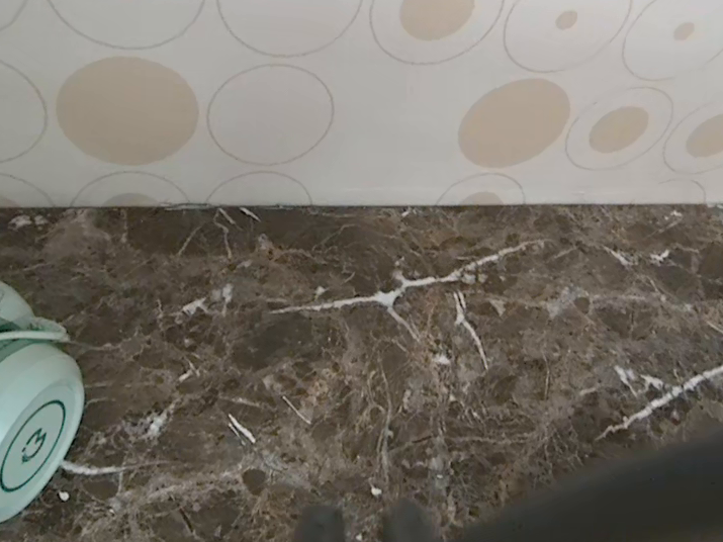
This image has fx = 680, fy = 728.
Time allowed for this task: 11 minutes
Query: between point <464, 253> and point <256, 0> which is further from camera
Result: point <464, 253>
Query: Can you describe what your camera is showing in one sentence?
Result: A dark brown marble-patterned surface with white veins meets a pale wall decorated with beige ovals and outlined rings, with a mint green object partly in view at the left and blurry dark shapes along the bottom edge.
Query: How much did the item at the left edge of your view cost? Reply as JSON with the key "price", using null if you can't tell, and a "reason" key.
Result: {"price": null, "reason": "The price can't be told from the photo."}
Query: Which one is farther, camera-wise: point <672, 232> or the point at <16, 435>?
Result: point <672, 232>
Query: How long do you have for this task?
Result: I have 11 minutes for this task.
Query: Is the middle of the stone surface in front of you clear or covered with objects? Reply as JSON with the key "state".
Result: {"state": "clear"}
